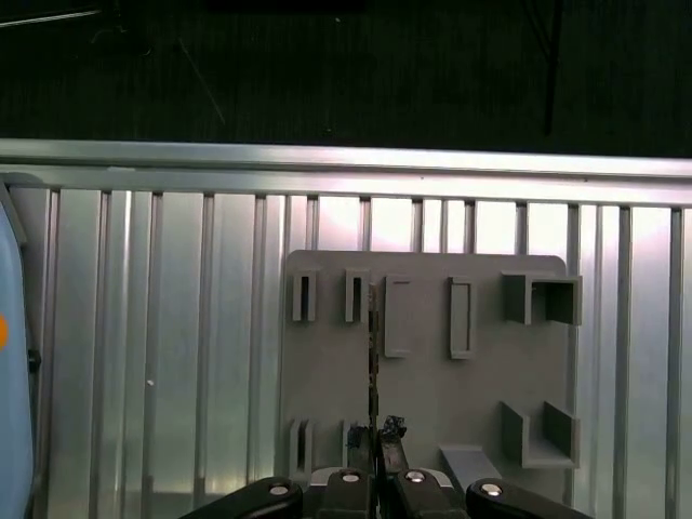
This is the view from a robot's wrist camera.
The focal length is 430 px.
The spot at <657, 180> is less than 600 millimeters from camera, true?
yes

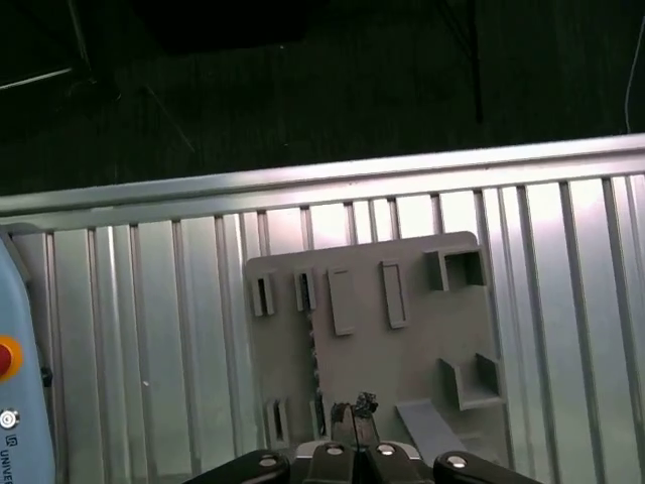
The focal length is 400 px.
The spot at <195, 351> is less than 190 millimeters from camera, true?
no

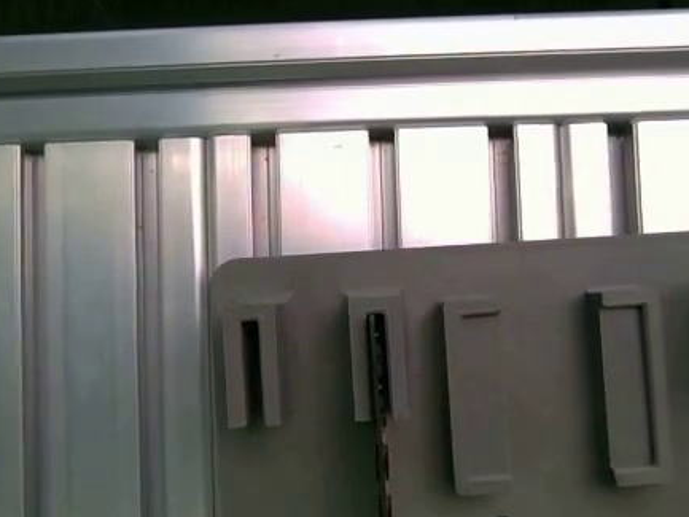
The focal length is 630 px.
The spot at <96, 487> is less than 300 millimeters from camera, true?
yes

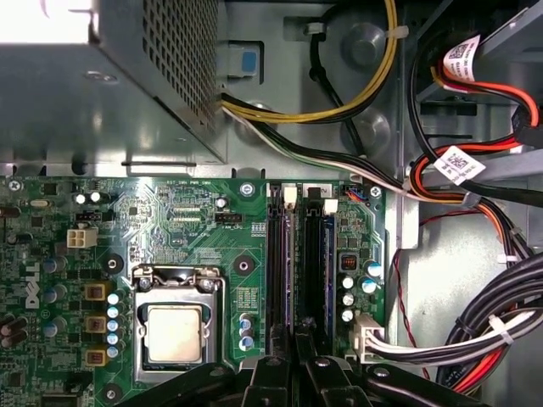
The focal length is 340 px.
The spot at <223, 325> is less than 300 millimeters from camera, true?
yes

